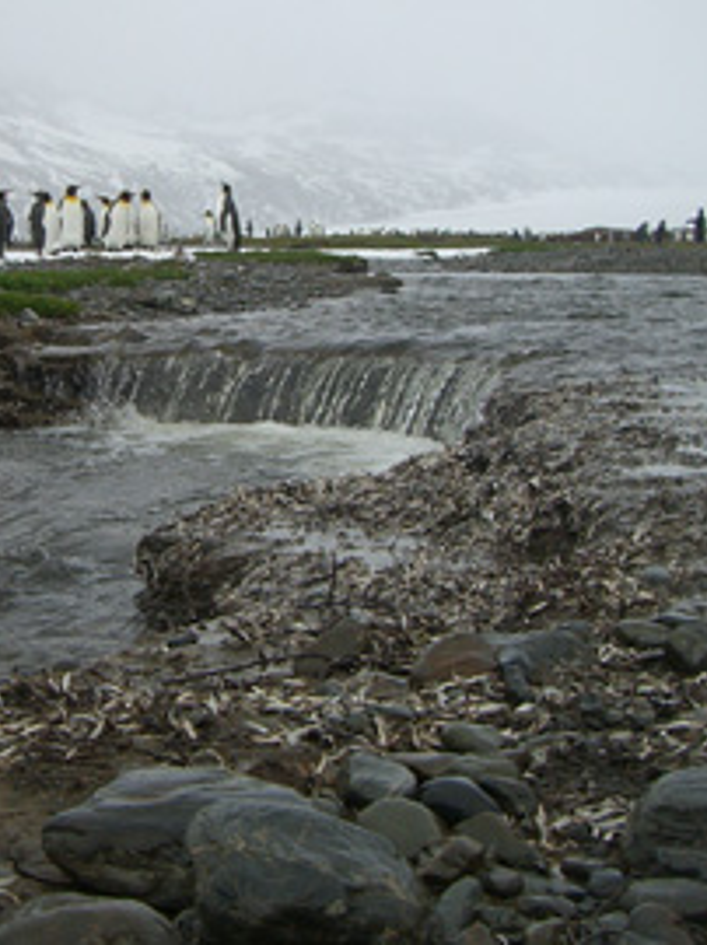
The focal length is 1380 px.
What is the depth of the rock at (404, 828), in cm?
133.9
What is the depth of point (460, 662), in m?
1.825
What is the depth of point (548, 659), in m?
1.797
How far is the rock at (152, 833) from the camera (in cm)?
139.4
